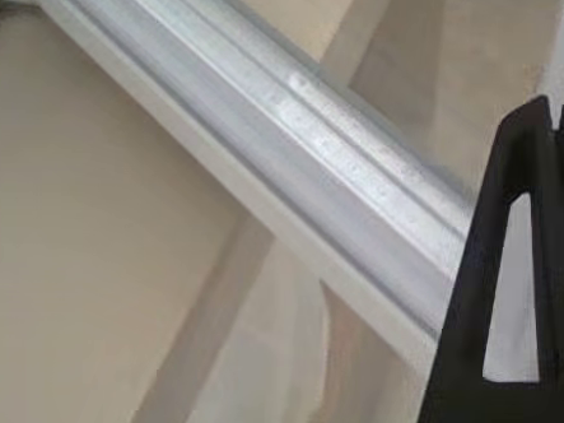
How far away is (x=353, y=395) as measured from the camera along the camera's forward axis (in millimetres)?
926

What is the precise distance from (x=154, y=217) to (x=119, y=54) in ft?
0.248

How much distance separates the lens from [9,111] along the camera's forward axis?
1.450 feet

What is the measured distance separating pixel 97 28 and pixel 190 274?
0.410 ft

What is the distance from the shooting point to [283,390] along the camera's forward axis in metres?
0.814

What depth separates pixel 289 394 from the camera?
827 millimetres

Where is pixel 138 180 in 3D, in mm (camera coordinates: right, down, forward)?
(-64, -16, 414)

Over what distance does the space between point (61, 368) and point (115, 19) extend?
0.156 metres

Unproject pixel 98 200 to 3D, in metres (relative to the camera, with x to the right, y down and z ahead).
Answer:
(-0.080, -0.006, 0.408)

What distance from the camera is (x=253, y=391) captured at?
0.774m

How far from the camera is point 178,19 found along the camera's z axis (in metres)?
0.389

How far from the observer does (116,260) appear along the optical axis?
0.388 metres

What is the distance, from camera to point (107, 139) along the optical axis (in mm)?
430

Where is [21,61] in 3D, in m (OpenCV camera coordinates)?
(-0.129, -0.078, 0.462)

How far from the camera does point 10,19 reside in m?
0.481
